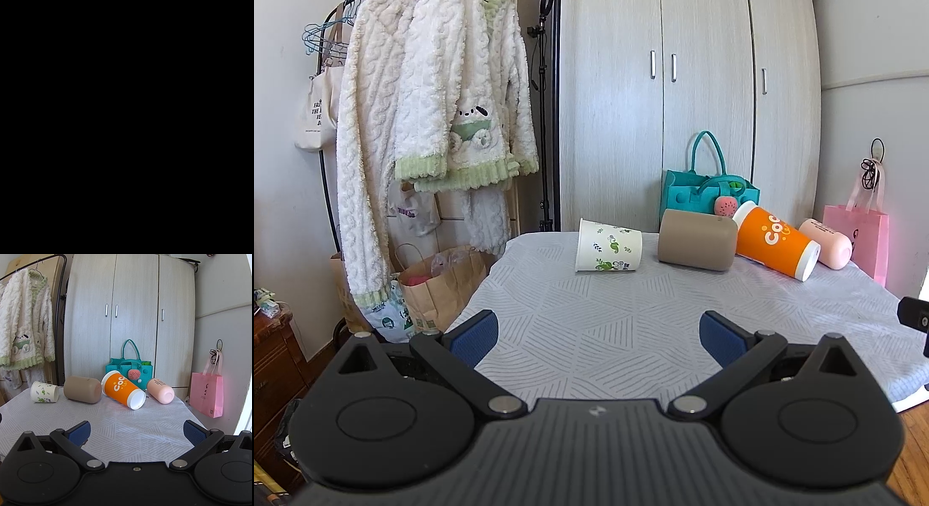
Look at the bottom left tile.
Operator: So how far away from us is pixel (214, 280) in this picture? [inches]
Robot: 28.0 in
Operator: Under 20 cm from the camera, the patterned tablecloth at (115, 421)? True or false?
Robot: false
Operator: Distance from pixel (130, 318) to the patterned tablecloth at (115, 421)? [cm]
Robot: 84.8 cm
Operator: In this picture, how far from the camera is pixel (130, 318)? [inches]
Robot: 38.5 in
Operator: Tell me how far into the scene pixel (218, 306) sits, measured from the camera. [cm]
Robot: 75.2 cm
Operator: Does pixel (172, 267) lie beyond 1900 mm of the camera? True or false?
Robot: false
